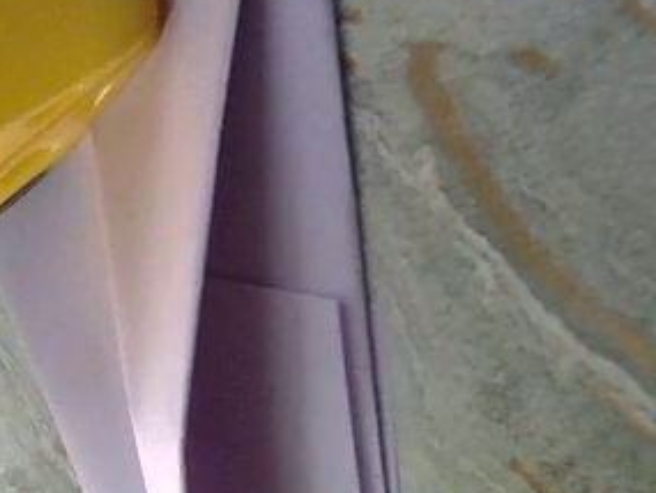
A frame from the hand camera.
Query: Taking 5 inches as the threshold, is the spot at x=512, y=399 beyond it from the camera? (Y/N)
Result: N
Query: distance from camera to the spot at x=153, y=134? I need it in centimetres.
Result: Roughly 9.2 centimetres
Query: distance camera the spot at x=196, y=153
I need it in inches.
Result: Roughly 3.4 inches
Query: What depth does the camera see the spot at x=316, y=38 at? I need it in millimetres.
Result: Roughly 72 millimetres
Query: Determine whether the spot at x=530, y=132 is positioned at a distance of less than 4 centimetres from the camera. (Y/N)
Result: N
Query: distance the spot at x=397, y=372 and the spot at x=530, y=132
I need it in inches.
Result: Roughly 0.9 inches
